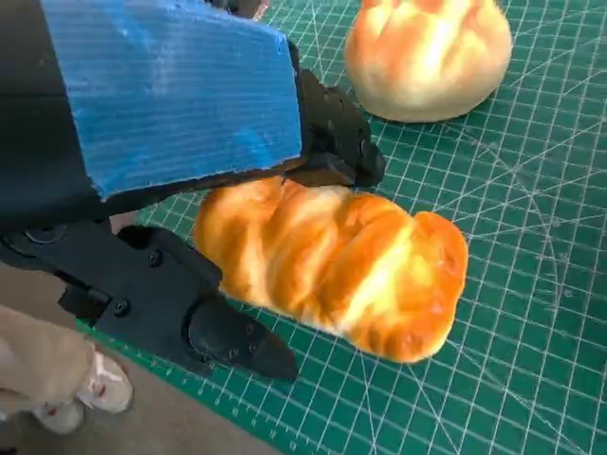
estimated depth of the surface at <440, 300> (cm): 13
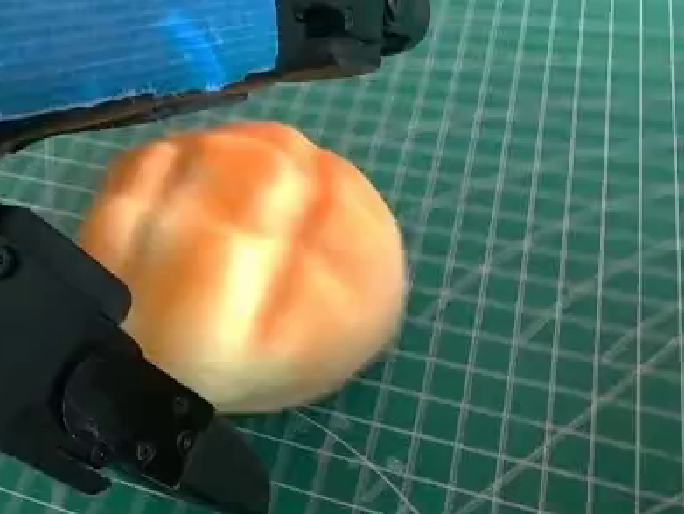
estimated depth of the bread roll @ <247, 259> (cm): 14
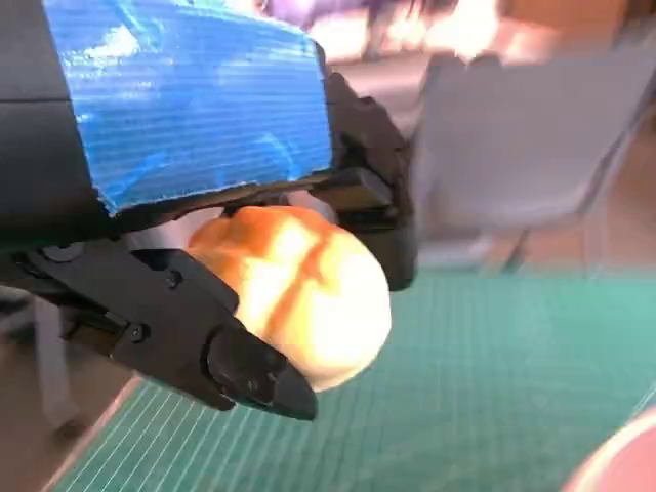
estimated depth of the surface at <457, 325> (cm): 31
